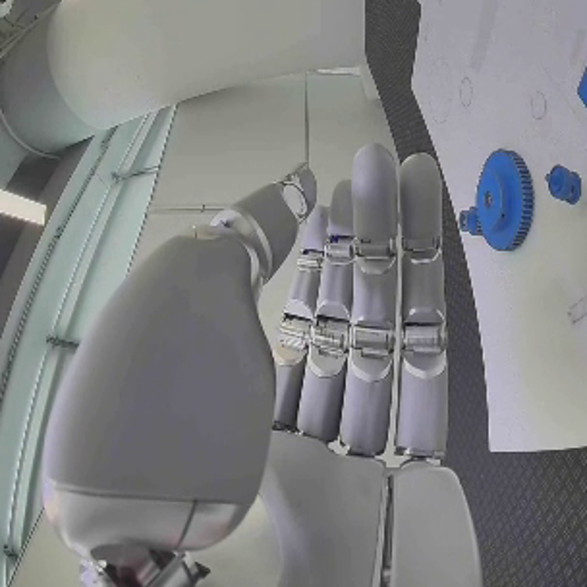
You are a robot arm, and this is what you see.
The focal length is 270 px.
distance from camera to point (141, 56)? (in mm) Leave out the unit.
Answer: 956
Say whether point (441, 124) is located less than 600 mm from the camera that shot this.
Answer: yep
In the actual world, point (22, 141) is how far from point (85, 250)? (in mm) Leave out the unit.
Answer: 832
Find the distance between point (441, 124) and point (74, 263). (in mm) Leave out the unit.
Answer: 1933
